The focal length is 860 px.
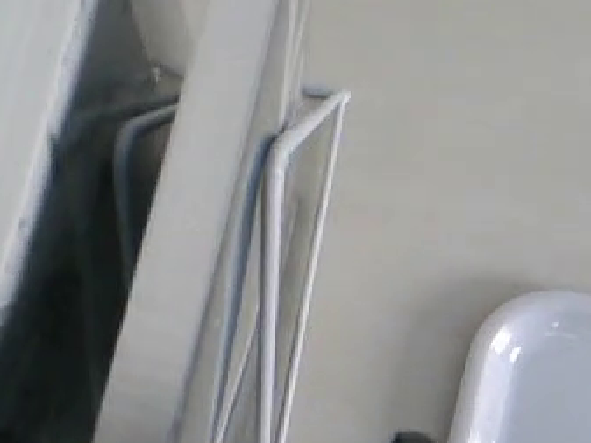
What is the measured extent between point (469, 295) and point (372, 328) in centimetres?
3.7

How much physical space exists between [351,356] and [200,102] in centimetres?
20.6

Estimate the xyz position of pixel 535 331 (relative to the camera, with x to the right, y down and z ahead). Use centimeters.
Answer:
(8.4, 3.9, 31.6)

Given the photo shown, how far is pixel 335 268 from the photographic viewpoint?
13.05 inches

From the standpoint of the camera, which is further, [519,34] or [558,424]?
[519,34]

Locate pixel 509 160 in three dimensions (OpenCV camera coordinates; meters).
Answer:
(0.080, -0.023, 0.339)

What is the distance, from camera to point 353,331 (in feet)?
1.065

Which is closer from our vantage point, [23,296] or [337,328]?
[23,296]

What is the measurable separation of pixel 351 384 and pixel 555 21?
16.2 centimetres

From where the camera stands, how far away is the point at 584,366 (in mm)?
314

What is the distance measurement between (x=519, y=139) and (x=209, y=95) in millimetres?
232

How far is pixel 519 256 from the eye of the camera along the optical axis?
328 millimetres

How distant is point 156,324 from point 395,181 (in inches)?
9.06

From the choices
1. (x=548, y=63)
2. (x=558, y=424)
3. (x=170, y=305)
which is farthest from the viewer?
(x=548, y=63)

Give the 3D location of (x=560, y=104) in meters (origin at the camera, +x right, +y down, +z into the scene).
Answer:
(0.100, -0.044, 0.344)

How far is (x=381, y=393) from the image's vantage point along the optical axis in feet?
1.043

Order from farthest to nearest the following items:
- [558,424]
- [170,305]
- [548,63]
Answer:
[548,63], [558,424], [170,305]

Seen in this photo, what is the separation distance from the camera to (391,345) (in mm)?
322

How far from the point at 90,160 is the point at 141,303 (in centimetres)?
3.9

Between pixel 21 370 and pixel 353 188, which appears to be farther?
pixel 353 188

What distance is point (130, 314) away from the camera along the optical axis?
119 millimetres

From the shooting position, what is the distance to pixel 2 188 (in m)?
0.124

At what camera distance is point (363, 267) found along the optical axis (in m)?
0.331
